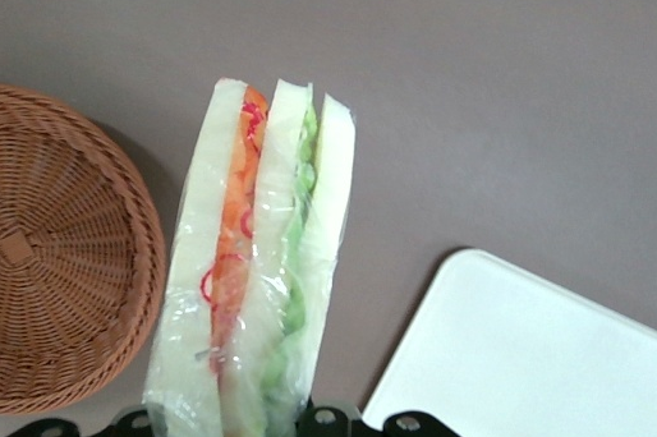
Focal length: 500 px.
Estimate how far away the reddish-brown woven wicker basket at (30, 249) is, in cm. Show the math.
Actual size ~ 28.5 cm
Opposite edges: (28, 91), (28, 412)
Size in the image = 412 - 91 = 321 px
Distance from the camera = focal length * actual size / size in the image = 500 * 28.5 / 321 = 44.4 cm
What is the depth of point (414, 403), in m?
0.51
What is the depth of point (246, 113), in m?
0.16
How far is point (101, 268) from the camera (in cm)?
46.5
